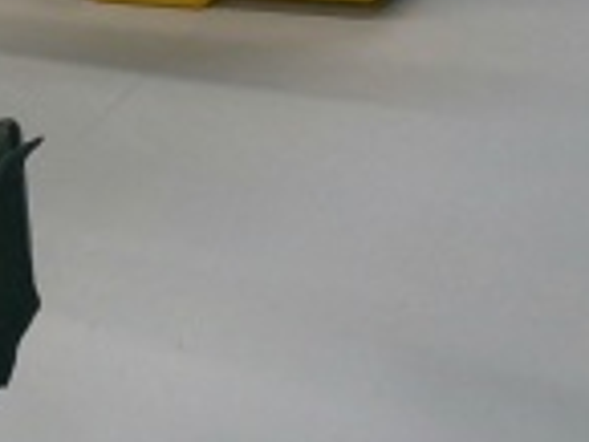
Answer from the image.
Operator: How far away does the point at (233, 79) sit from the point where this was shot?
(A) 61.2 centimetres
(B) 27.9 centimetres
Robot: B
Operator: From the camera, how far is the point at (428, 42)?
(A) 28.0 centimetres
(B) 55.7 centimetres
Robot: A
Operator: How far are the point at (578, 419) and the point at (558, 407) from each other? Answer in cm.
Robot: 0.4 centimetres
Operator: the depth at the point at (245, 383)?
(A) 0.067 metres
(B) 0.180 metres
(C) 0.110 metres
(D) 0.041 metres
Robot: B
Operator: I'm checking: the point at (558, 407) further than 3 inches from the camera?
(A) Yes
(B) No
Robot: A
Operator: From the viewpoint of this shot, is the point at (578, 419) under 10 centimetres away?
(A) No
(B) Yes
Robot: A
